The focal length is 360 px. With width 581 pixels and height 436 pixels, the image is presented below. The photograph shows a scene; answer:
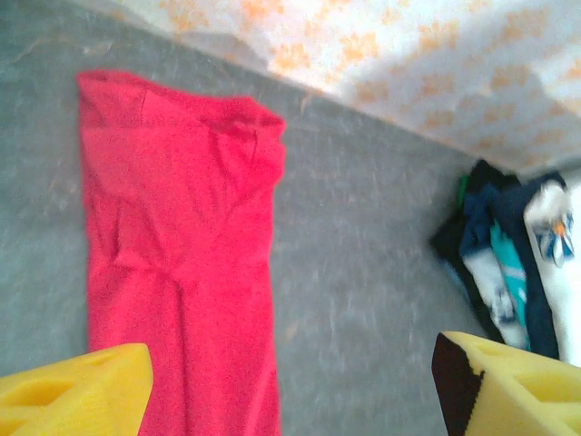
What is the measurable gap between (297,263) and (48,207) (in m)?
0.278

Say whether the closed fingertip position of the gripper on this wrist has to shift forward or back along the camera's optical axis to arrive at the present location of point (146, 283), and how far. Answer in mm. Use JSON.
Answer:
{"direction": "forward", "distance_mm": 268}

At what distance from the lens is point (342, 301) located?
0.475 metres

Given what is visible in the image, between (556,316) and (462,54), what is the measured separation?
1.195ft

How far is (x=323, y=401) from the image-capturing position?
1.409 feet

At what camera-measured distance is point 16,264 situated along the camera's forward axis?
1.060 feet

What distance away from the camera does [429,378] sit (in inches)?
20.18

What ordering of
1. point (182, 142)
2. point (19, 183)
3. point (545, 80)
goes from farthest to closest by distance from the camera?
point (545, 80), point (182, 142), point (19, 183)

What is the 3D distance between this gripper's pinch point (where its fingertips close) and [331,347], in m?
0.385

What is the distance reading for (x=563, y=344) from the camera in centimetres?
46.9

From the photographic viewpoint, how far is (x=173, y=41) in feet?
1.472

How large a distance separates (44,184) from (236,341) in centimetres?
25.3

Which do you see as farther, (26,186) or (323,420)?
(323,420)

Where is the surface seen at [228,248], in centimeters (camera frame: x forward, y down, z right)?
(40.7, 3.4, -6.6)

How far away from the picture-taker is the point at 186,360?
0.362 meters

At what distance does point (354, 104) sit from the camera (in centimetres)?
56.4

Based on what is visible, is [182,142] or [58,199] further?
[182,142]

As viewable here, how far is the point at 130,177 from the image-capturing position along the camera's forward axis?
1.234ft

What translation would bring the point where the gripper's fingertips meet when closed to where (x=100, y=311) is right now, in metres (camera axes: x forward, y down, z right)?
(0.251, 0.055, -0.182)

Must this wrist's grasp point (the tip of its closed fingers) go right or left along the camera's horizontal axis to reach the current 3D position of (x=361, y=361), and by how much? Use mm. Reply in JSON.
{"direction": "right", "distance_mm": 98}

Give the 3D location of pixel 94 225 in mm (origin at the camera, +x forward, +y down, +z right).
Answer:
(359, 7, -193)

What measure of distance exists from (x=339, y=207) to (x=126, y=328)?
0.307 m

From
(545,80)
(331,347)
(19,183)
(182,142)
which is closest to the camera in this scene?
(19,183)

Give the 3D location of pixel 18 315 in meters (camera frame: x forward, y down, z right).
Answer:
(0.316, 0.086, -0.239)

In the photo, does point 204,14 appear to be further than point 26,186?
Yes

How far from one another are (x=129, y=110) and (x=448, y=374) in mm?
409

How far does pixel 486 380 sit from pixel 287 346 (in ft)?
1.238
